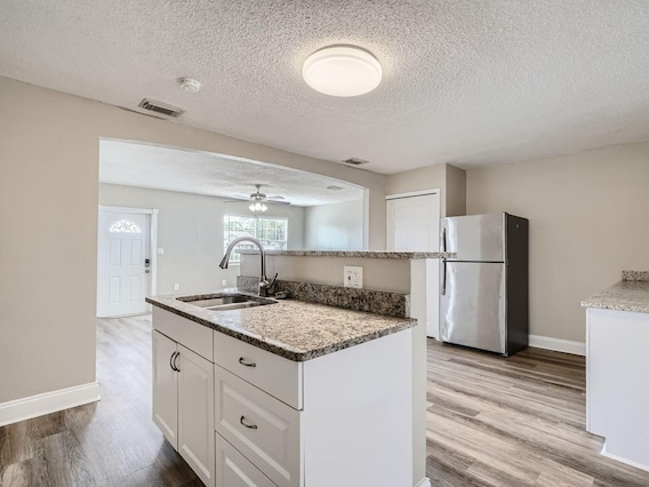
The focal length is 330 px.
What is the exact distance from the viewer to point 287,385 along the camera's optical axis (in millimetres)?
1027

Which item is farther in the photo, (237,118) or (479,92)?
(237,118)

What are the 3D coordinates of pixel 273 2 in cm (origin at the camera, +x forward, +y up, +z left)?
(156, 111, 23)

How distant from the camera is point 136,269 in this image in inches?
243

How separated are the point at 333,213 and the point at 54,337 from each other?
6259 millimetres

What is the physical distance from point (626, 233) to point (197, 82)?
423 centimetres

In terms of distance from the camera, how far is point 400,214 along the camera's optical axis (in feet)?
15.9

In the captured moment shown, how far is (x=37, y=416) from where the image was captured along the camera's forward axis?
2.38 m

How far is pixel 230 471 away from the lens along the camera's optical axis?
52.4 inches

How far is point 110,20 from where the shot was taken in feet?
5.63

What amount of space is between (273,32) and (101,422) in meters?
2.66

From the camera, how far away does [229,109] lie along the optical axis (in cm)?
276

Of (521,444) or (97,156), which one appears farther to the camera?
(97,156)

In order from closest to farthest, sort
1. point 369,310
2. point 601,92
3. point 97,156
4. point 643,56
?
1. point 369,310
2. point 643,56
3. point 601,92
4. point 97,156

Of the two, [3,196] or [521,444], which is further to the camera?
[3,196]

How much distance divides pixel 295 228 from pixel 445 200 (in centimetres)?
511

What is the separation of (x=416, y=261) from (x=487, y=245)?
2.63 metres

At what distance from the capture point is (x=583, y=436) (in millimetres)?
2002

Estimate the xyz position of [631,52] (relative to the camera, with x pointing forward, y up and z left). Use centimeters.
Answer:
(180, 107, -173)

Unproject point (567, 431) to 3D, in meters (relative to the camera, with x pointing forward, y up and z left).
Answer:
(2.06, -1.20, -1.55)

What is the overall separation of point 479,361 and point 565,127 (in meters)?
2.40

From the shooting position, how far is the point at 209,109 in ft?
9.08

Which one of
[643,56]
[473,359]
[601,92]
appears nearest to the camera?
[643,56]
